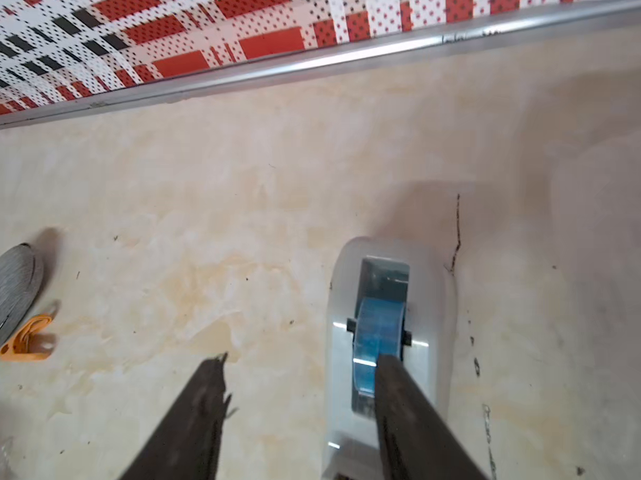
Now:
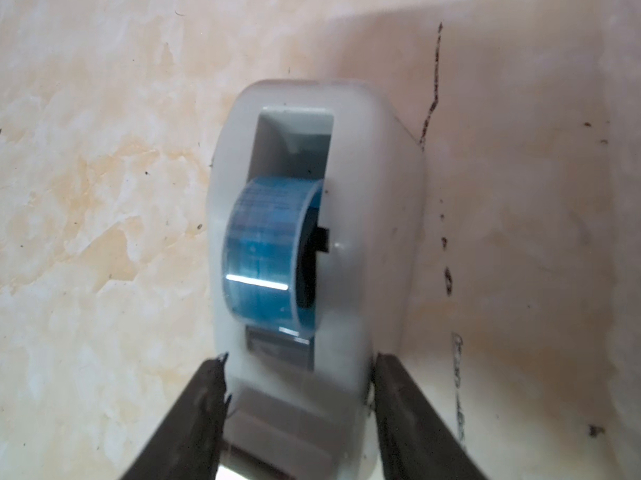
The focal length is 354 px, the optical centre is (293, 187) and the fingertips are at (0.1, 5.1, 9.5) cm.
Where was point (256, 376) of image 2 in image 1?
[365, 432]
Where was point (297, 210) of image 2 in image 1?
[396, 321]
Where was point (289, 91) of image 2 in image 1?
[379, 245]
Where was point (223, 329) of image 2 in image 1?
[344, 399]
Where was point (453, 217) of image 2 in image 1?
[476, 322]
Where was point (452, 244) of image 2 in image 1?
[477, 341]
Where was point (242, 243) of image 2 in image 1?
[365, 340]
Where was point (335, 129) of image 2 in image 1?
[411, 272]
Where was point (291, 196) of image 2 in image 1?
[390, 312]
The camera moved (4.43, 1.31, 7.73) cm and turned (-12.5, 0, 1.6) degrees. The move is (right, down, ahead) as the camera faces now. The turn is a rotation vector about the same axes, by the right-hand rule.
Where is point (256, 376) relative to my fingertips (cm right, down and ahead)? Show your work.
In image 1: (365, 432)
Lens distortion: small
With the camera's turn undone = (365, 432) rotated by (12.5, 0, -1.6) degrees = (362, 330)
Shift in x = 362 − 256 = 106 px
Pixels from centre = 362 − 293 = 69 px
Depth = (focal length × move right − pixels from centre × move ahead) / shift = (354 × 4.43 − 69 × 7.73) / 106 = (1568.22 − 533.37) / 106 = 1034.85 / 106 = 9.8 cm
Right of the camera ≈ -1.0 cm
Down from the camera ≈ 4.9 cm
Offset = (right, down, depth) − fingertips = (-1.0, 4.9, 9.8) − (0.1, 5.1, 9.5) = (-1.1, -0.2, 0.3) cm
Would closing now pinch that exact spot? yes
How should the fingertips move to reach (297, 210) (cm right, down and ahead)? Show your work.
In image 1: (396, 321)
Lens distortion: small
With the camera's turn undone = (396, 321) rotated by (12.5, 0, -1.6) degrees = (393, 236)
Shift in x = 393 − 297 = 96 px
Pixels from centre = 393 − 293 = 100 px
Depth = (focal length × move right − pixels from centre × move ahead) / shift = (354 × 4.43 − 100 × 7.73) / 96 = (1568.22 − 773) / 96 = 795.22 / 96 = 8.3 cm
Right of the camera = (x − centre x) × depth / focal length = (297 − 293) × 8.3 / 354 = 0.1 cm
Down from the camera = (y − centre y) × depth / focal length = (210 − 187) × 8.3 / 354 = 0.5 cm
Offset = (right, down, depth) − fingertips = (0.1, 0.5, 8.3) − (0.1, 5.1, 9.5) = (0.0, -4.6, -1.2) cm
Would closing now pinch that exact spot? no
